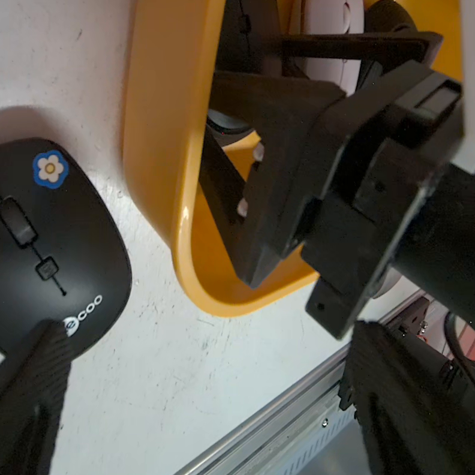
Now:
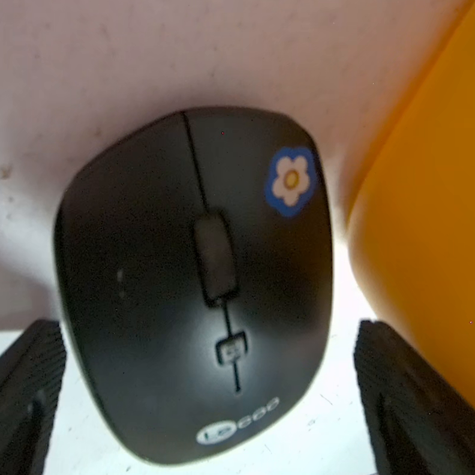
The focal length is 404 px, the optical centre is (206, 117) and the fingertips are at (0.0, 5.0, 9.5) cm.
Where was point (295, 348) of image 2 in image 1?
[89, 258]
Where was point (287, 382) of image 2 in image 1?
[99, 282]
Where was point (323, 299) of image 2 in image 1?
[97, 224]
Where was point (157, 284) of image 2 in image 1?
out of view
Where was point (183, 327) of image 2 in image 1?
[11, 265]
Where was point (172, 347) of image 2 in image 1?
[9, 278]
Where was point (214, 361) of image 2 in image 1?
[39, 279]
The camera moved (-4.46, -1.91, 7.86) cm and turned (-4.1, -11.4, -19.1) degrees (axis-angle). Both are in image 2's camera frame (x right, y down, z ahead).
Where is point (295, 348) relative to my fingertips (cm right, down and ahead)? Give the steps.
Match in image 1: (89, 258)
Lens distortion: small
With the camera's turn undone = (89, 258) rotated by (4.1, 11.4, 19.1) degrees = (140, 191)
Disparity in y = 191 - 348 = -157 px
Pixels from centre = 191 - 117 = 74 px
Depth = (focal length · move down - pixels from centre · move ahead) / disparity = (404 · (-1.91) - 74 · 7.86) / (-157) = (-771.64 - 581.64) / (-157) = -1353.28 / (-157) = 8.6 cm
Right of the camera ≈ 1.9 cm
Down from the camera ≈ 4.6 cm
Offset = (right, down, depth) - fingertips = (1.9, 4.6, 8.6) - (0.0, 5.0, 9.5) = (1.9, -0.4, -0.9) cm
Between the fingers? yes
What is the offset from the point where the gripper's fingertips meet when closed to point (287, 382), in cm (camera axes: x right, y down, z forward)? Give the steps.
Match in image 1: (99, 282)
Lens distortion: small
With the camera's turn undone = (99, 282) rotated by (4.1, 11.4, 19.1) degrees = (142, 215)
Disparity in y = 215 - 382 = -167 px
Pixels from centre = 215 - 117 = 98 px
Depth = (focal length · move down - pixels from centre · move ahead) / disparity = (404 · (-1.91) - 98 · 7.86) / (-167) = (-771.64 - 770.28) / (-167) = -1541.92 / (-167) = 9.2 cm
Right of the camera ≈ 1.9 cm
Down from the camera ≈ 5.7 cm
Offset = (right, down, depth) - fingertips = (1.9, 5.7, 9.2) - (0.0, 5.0, 9.5) = (1.9, 0.7, -0.3) cm
Between the fingers? yes
